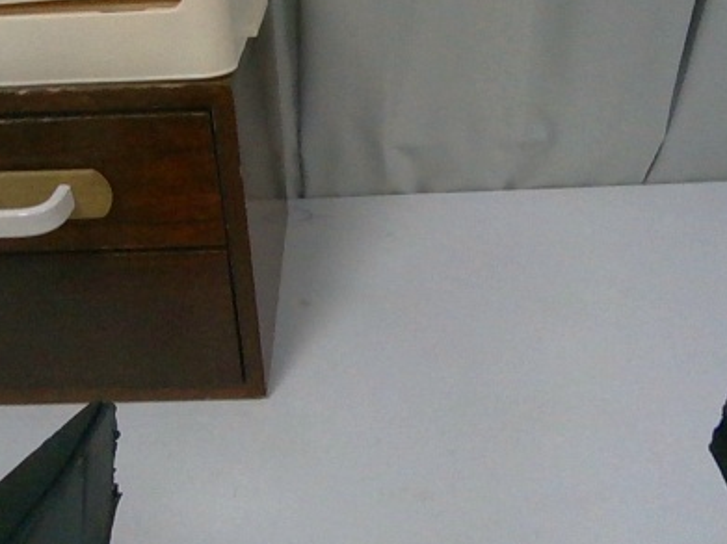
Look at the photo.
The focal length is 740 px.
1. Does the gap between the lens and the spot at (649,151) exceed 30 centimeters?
Yes.
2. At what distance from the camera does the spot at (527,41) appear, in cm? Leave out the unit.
64.9
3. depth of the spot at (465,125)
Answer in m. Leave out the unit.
0.701
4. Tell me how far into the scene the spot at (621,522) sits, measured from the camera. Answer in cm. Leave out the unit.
42.0
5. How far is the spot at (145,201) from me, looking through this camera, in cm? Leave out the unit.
40.2
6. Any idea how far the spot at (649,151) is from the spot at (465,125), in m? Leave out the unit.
0.185
